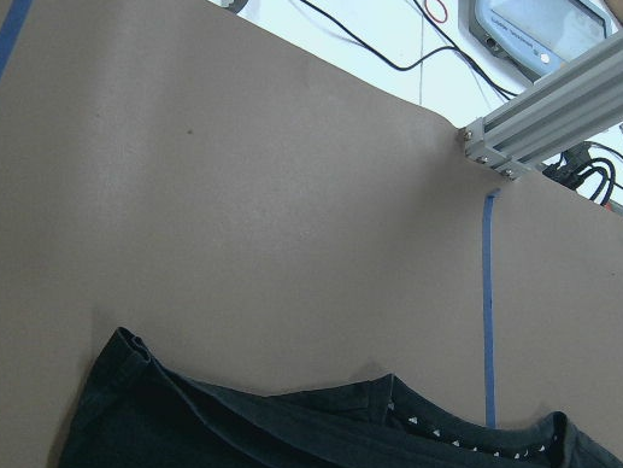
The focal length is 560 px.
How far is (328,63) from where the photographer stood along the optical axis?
18.50 inches

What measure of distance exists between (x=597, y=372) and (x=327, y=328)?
0.974ft

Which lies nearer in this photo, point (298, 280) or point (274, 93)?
point (298, 280)

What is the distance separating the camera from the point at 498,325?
475mm

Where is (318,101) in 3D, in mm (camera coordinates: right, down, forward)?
(6, -105, 451)

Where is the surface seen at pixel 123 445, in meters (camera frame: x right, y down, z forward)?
(-0.100, 0.113, 0.291)

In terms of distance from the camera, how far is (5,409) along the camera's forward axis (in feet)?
0.88

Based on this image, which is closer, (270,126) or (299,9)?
(270,126)

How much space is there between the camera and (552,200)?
576mm

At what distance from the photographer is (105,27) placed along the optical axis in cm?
36.9

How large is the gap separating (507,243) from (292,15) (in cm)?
33.6

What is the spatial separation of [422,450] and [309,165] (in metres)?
0.22

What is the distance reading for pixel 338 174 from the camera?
0.43 m

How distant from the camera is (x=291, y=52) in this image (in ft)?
1.48

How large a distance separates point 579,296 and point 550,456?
166 millimetres

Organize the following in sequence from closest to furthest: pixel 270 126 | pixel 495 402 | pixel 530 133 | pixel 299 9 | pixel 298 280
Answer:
1. pixel 298 280
2. pixel 270 126
3. pixel 495 402
4. pixel 530 133
5. pixel 299 9

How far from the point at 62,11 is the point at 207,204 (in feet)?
0.50

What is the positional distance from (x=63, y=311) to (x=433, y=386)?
26.4cm

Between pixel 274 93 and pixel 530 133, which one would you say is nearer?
pixel 274 93

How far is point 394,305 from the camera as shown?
42.2 centimetres

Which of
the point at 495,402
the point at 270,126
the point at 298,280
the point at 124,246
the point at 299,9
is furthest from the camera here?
the point at 299,9

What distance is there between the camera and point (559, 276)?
0.54 meters

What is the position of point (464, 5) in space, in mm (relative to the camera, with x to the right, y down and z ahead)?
(216, -323, 814)
